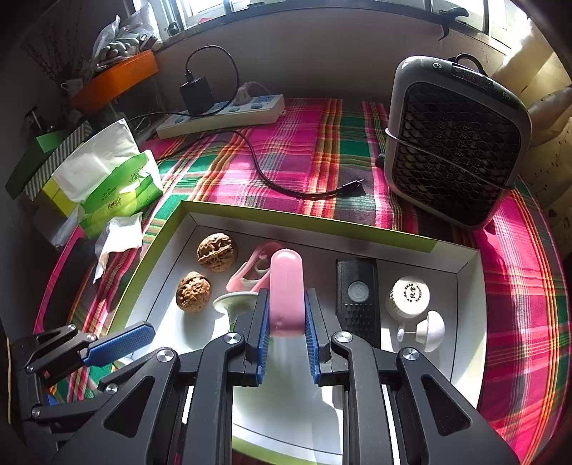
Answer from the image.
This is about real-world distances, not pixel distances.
Measured point to point, the spot at (356, 281) and the spot at (186, 300) are 11.1 centimeters apart.
The distance from the camera to the spot at (250, 282) is 14.4 centimeters.
From the viewpoint of this photo, the spot at (297, 62) is 34.0 centimeters away.
In the real scene, the spot at (473, 237) and the spot at (334, 163) are separated by 16.6 centimeters, point to point.
The image puts the spot at (449, 312) at a depth of 11.9 centimeters.
